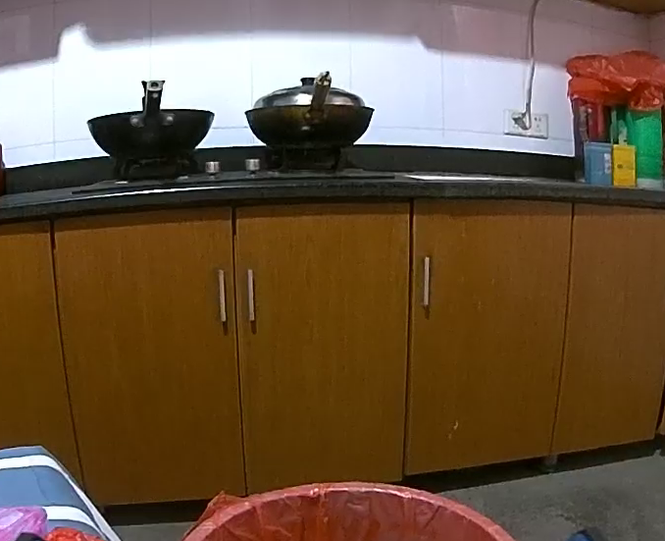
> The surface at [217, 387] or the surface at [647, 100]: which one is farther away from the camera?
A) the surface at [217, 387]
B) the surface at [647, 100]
B
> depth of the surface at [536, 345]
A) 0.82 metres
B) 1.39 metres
B
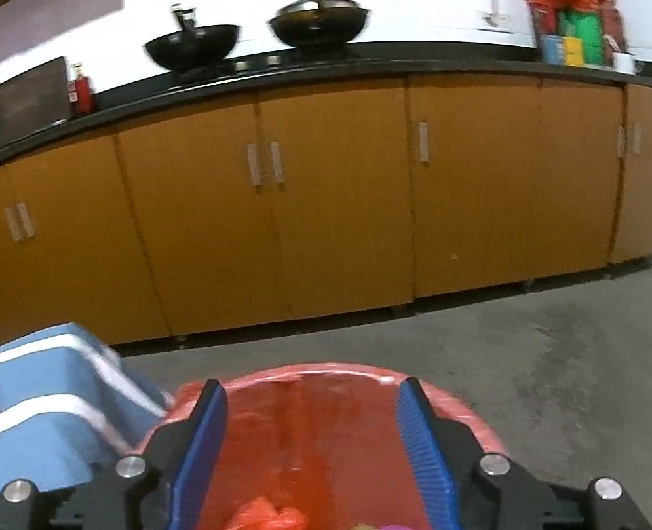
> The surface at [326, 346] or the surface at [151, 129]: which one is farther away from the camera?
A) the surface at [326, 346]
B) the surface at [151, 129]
A
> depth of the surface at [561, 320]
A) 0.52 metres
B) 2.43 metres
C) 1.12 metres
C
